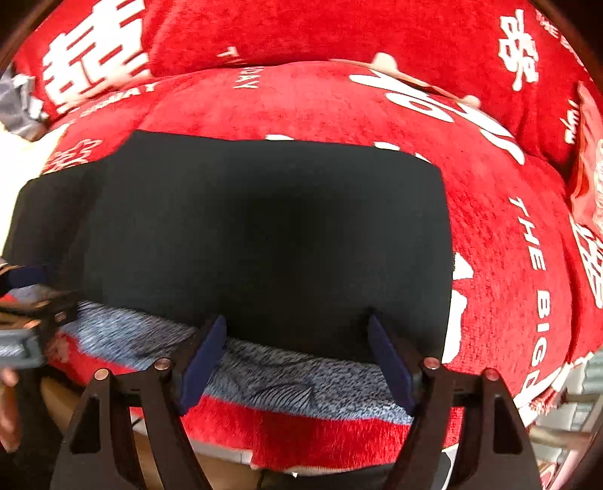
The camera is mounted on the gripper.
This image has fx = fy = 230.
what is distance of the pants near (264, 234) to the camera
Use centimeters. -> 13.0 centimeters
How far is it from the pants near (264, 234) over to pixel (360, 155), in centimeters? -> 8.0 centimeters
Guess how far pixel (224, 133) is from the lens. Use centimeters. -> 20.2 centimeters
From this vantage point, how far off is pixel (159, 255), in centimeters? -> 13.0 centimeters
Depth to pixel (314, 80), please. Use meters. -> 0.264 meters
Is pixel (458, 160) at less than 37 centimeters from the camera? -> Yes
